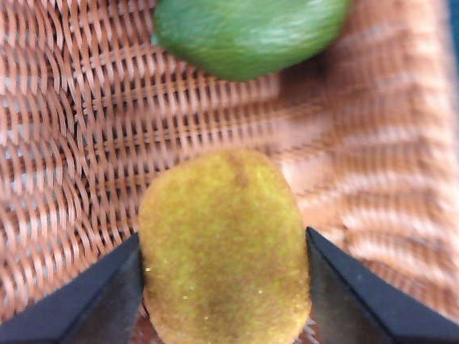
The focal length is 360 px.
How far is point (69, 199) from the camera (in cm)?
18.3
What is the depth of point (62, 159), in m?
0.183
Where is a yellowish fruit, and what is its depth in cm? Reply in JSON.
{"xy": [225, 248], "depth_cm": 9.8}
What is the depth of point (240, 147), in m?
0.187
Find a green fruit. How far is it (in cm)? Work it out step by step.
Pixel: (253, 15)
Opposite edges: (154, 20), (343, 20)
Apparent size = 343 - 154 = 189 px
Physical size ≈ 7.8 cm
Depth = focal length * physical size / apparent size = 360 * 7.8 / 189 = 14.9 cm
